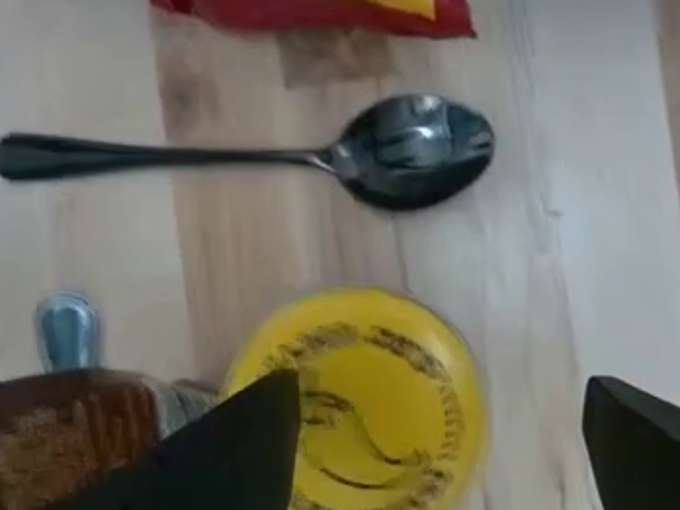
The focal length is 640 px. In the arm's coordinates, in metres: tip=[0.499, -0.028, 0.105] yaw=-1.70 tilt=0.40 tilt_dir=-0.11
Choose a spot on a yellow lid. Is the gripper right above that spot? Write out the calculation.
Yellow lid: at (354, 417)
Spot straight below the gripper: (444, 398)
Error right in the image ≈ -0.017 m
Error up in the image ≈ -0.003 m
Image right, in the arm's axes = (cos(yaw), sin(yaw)) = (cos(-1.70), sin(-1.70)) = (-0.129, -0.992)
Image up, in the arm's axes = (-sin(yaw), cos(yaw)) = (0.992, -0.129)
Move = error right × image right + error up × image up = -0.017 × (-0.129, -0.992) + (-0.003) × (0.992, -0.129) = (-0.001, 0.017) m
Target = tip + move = (0.499, -0.028) + (-0.001, 0.017) = (0.498, -0.011) m
Length of the move = √((-0.001)² + 0.017²) = 0.017 m
Lined up (within 0.02 m)? 0.017 < 0.02, so yes
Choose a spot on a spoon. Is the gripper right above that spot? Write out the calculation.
Spoon: at (421, 153)
Spot straight below the gripper: (444, 398)
Error right in the image ≈ -0.001 m
Error up in the image ≈ 0.067 m
Image right, in the arm's axes = (cos(yaw), sin(yaw)) = (cos(-1.70), sin(-1.70)) = (-0.129, -0.992)
Image up, in the arm's axes = (-sin(yaw), cos(yaw)) = (0.992, -0.129)
Move = error right × image right + error up × image up = -0.001 × (-0.129, -0.992) + 0.067 × (0.992, -0.129) = (0.067, -0.008) m
Target = tip + move = (0.499, -0.028) + (0.067, -0.008) = (0.566, -0.036) m
Length of the move = √(0.067² + (-0.008)²) = 0.067 m
Lined up (within 0.02 m)? 0.067 ≥ 0.02, so no
